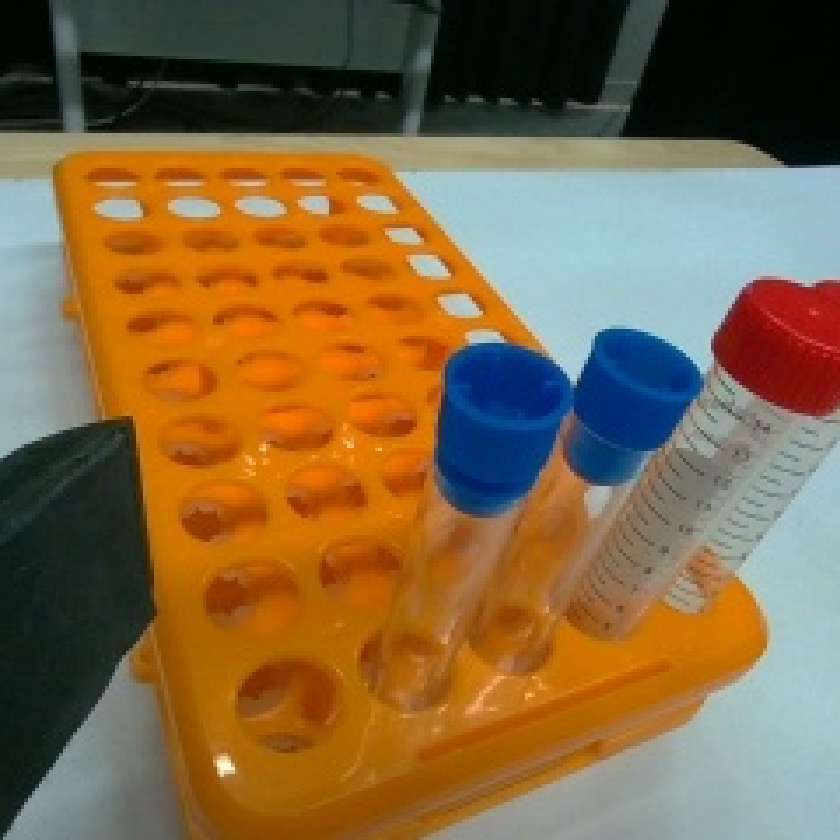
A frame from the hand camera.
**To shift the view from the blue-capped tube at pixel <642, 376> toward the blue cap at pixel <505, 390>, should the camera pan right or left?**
left

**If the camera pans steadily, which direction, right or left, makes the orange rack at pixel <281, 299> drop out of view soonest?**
right

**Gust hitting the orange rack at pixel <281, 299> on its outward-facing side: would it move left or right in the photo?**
right

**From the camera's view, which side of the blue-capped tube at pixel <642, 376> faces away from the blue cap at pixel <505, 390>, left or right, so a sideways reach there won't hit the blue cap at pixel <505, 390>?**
right

